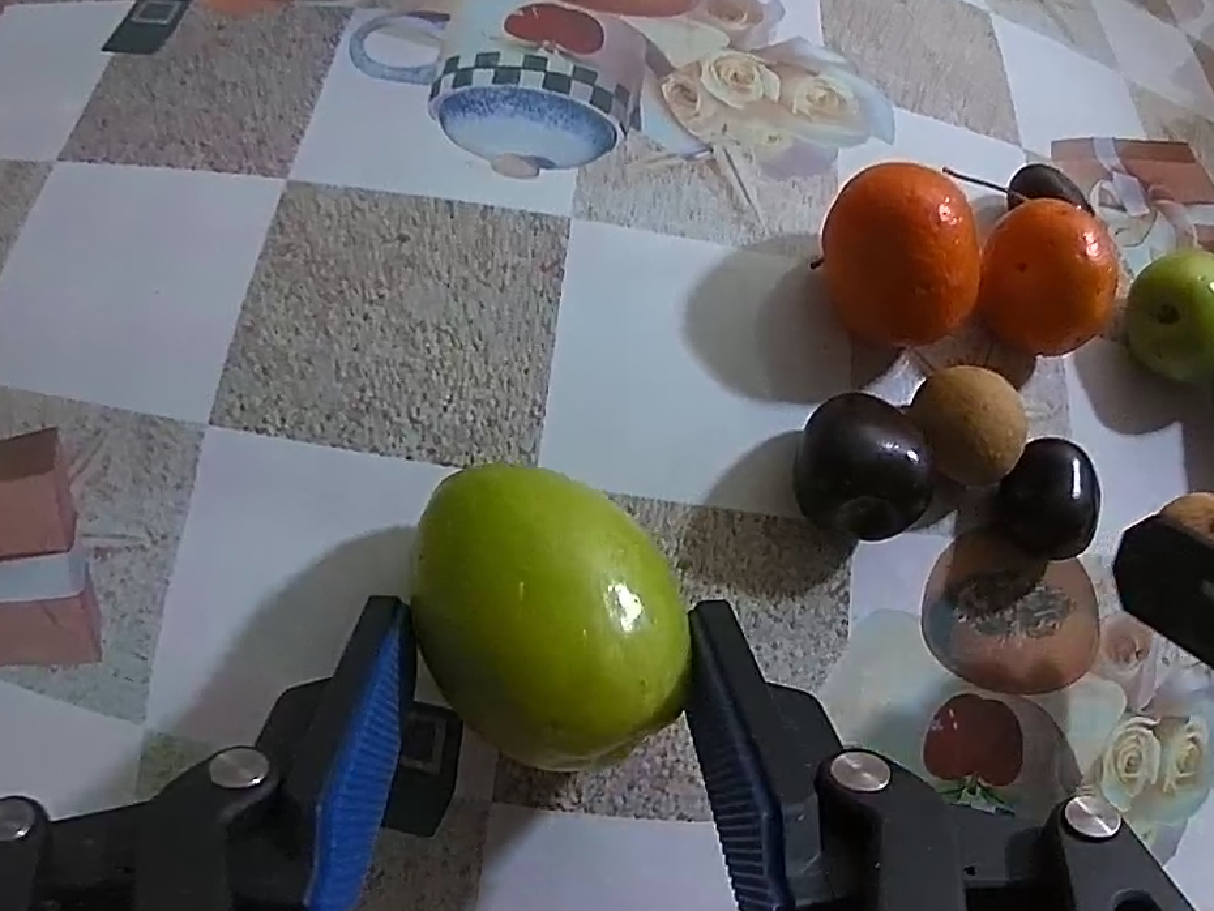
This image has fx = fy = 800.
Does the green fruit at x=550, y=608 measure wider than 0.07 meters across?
No.
